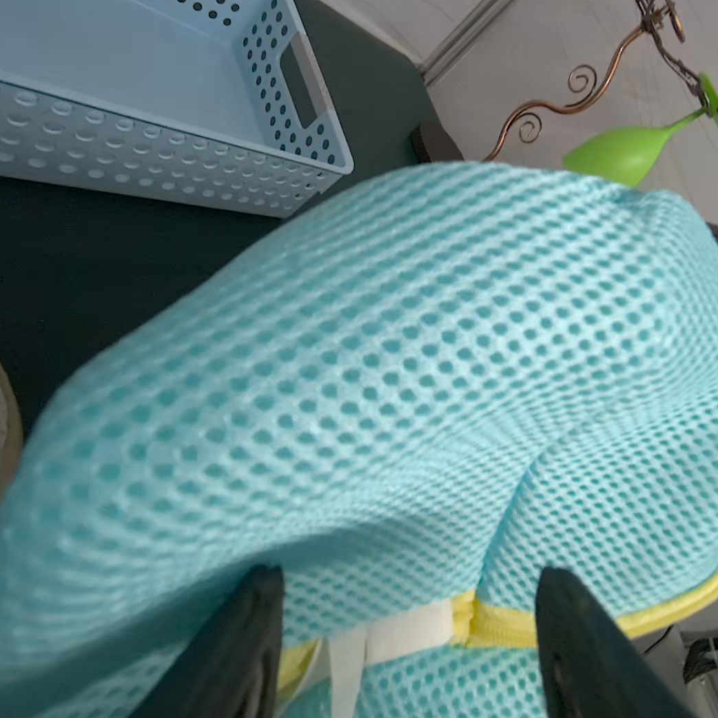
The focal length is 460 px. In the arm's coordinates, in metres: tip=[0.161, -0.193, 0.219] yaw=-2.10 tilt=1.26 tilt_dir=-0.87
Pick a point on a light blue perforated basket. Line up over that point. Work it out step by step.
Light blue perforated basket: at (94, 60)
Going straight down, the gripper lands at: (370, 603)
Gap right in the image ≈ -0.123 m
Gap up in the image ≈ 0.338 m
Image right, in the arm's axes = (cos(yaw), sin(yaw)) = (cos(-2.10), sin(-2.10)) = (-0.505, -0.863)
Image up, in the arm's axes = (-sin(yaw), cos(yaw)) = (0.863, -0.505)
Move = gap right × image right + gap up × image up = -0.123 × (-0.505, -0.863) + 0.338 × (0.863, -0.505) = (0.354, -0.065) m
Goal = tip + move = (0.161, -0.193) + (0.354, -0.065) = (0.515, -0.258) m
Length of the move = √(0.354² + (-0.065)²) = 0.360 m
Lined up already (within 0.02 m)? 0.360 ≥ 0.02, so no
